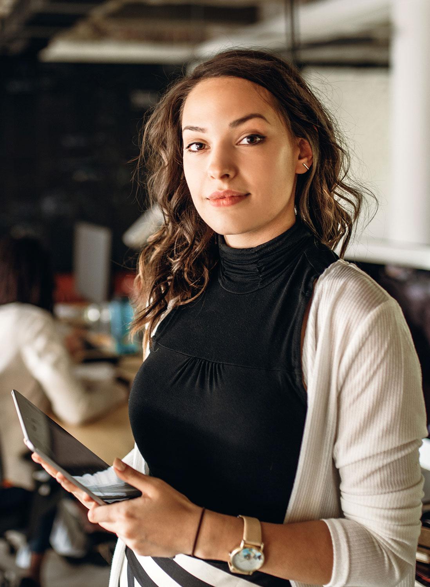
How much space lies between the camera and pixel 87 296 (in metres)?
3.84

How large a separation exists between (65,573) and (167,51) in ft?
15.0

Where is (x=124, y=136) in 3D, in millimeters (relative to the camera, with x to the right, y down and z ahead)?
(-822, -1429, 5613)

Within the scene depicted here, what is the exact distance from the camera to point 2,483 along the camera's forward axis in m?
2.38

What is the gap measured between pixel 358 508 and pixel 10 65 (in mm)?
5341

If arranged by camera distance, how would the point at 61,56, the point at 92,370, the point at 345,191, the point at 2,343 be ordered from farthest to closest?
the point at 61,56 → the point at 92,370 → the point at 2,343 → the point at 345,191

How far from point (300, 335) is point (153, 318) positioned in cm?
35

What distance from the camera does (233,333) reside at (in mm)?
977

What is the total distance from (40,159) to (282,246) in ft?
16.2

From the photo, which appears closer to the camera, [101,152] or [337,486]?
[337,486]

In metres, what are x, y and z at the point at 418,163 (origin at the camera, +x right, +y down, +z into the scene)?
(1.13, -0.72, 3.43)

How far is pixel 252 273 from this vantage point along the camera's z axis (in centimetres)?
101

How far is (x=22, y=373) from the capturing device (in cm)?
236

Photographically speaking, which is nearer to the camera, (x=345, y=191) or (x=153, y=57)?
(x=345, y=191)

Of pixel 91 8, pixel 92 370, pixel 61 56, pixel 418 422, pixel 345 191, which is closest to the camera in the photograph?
pixel 418 422

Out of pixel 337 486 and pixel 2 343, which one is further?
pixel 2 343

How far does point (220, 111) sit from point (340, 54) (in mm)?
4471

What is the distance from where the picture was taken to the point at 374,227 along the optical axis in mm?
4102

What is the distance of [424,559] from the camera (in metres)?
1.12

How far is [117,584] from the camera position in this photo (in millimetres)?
1135

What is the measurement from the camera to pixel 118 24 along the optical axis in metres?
5.23

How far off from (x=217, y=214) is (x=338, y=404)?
0.34 meters

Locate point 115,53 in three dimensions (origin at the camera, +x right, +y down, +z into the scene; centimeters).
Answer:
(-90, -218, 560)
